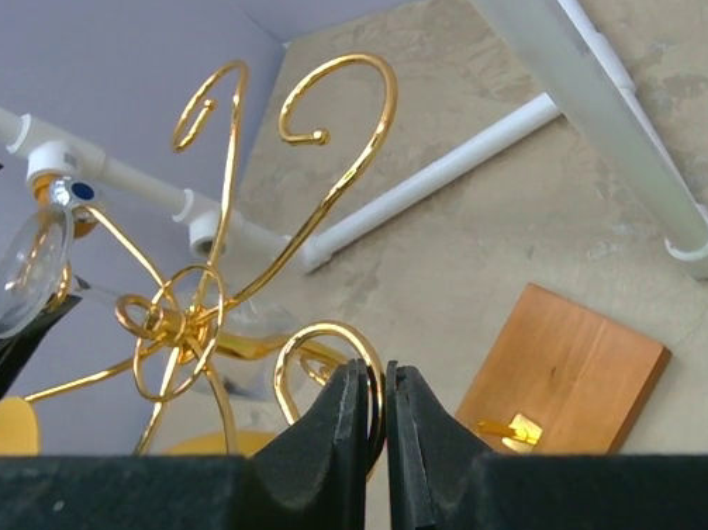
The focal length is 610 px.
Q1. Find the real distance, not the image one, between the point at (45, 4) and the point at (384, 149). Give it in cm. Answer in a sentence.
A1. Between the point at (45, 4) and the point at (384, 149), the distance is 42.4 centimetres.

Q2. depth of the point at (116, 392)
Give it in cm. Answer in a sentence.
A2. The camera sees the point at (116, 392) at a depth of 78.1 centimetres.

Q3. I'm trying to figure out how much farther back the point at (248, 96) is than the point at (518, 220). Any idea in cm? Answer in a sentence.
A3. The point at (248, 96) sits deeper in the scene than the point at (518, 220), by 35.4 centimetres.

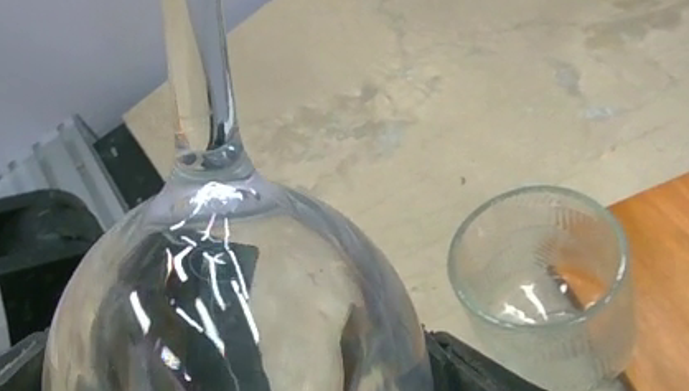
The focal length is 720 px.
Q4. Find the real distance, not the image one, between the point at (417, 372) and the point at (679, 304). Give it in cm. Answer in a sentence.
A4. Between the point at (417, 372) and the point at (679, 304), the distance is 28.4 centimetres.

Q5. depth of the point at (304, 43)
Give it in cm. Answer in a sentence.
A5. The camera sees the point at (304, 43) at a depth of 61.3 centimetres.

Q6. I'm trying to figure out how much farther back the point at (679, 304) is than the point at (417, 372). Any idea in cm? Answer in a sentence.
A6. The point at (679, 304) sits deeper in the scene than the point at (417, 372), by 24.3 centimetres.

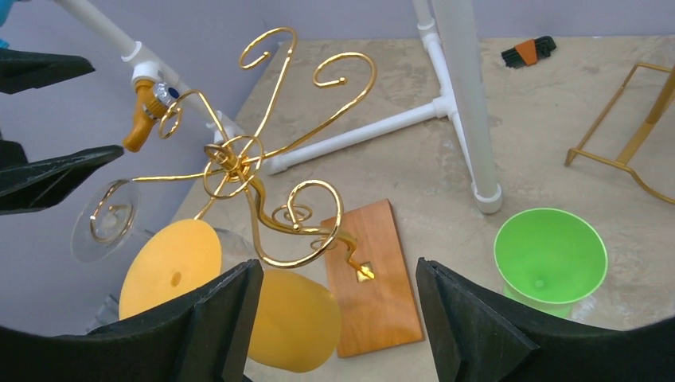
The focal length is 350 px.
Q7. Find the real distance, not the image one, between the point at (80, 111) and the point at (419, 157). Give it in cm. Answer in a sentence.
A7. Between the point at (80, 111) and the point at (419, 157), the distance is 60.7 centimetres.

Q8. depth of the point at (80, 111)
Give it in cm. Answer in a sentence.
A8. The camera sees the point at (80, 111) at a depth of 61.5 centimetres.

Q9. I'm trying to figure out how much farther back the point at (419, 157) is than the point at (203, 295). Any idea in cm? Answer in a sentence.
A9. The point at (419, 157) sits deeper in the scene than the point at (203, 295), by 48.2 centimetres.

